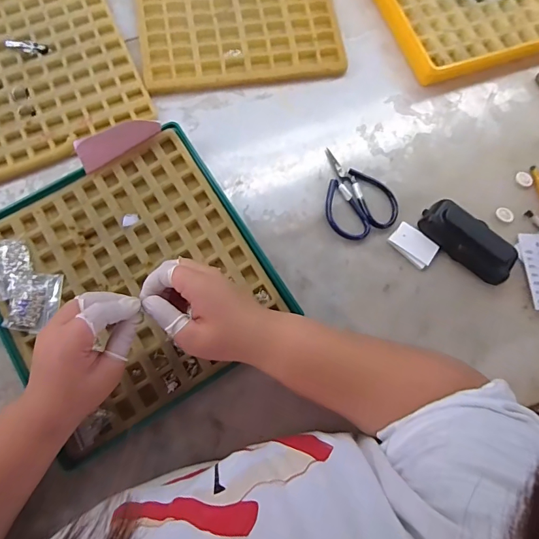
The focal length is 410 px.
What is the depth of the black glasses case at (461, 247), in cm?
46.5
